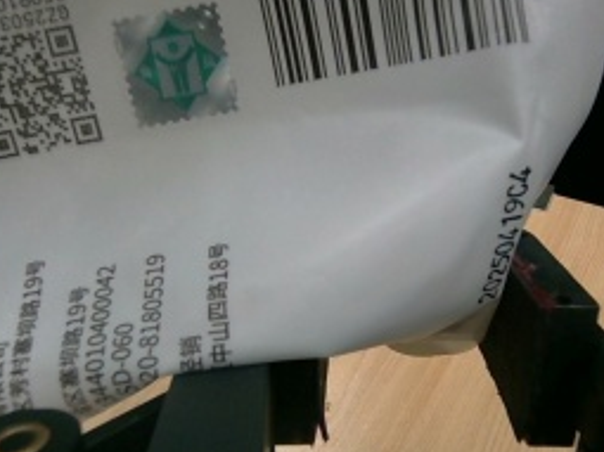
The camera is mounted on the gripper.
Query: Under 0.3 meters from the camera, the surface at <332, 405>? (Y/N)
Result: Y.
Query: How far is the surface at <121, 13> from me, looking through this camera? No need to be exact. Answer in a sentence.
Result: From the lens, the surface at <121, 13> is about 0.07 meters away.
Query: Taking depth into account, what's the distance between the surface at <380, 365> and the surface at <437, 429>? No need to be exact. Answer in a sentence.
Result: A string stretched from the surface at <380, 365> to the surface at <437, 429> would measure 0.04 meters.
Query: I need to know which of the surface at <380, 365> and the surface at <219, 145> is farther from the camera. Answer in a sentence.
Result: From the camera's viewpoint, the farther of the surface at <380, 365> and the surface at <219, 145> is the surface at <380, 365>.
